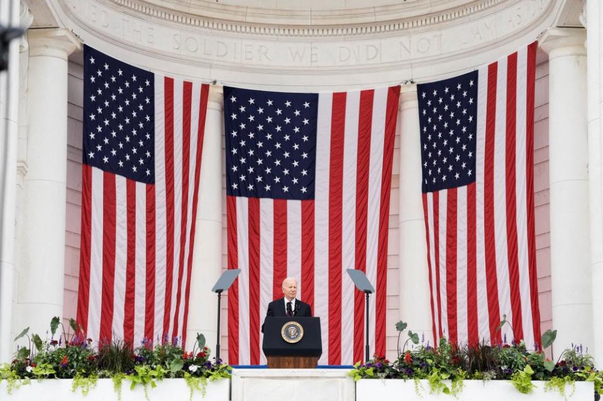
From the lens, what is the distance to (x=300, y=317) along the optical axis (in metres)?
14.2

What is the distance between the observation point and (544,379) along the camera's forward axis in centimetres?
1340

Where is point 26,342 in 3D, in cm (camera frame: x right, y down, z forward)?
(-537, 278, 1836)

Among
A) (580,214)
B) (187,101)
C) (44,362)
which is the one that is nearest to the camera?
(44,362)

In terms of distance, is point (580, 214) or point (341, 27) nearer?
point (580, 214)

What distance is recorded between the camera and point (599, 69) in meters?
16.4

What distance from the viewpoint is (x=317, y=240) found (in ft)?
75.4

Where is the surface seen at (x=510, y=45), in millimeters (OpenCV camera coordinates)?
(4924, -3663, 22156)

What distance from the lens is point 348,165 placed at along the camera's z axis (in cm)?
2334

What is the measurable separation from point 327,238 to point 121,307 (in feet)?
17.3

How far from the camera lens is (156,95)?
888 inches

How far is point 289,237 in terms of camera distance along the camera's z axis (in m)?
23.0

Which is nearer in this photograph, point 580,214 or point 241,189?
point 580,214

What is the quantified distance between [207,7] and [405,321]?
9.28m

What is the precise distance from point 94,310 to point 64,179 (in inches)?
116

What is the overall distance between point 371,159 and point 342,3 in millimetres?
4316

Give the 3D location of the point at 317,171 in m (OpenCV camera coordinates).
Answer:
(0.39, -0.72, 23.48)

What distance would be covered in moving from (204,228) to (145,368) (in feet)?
31.7

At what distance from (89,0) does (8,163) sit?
723cm

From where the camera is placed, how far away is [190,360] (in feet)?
44.8

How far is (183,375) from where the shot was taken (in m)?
13.6

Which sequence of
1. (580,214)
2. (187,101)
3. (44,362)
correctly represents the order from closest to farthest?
1. (44,362)
2. (580,214)
3. (187,101)

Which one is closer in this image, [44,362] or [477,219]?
[44,362]
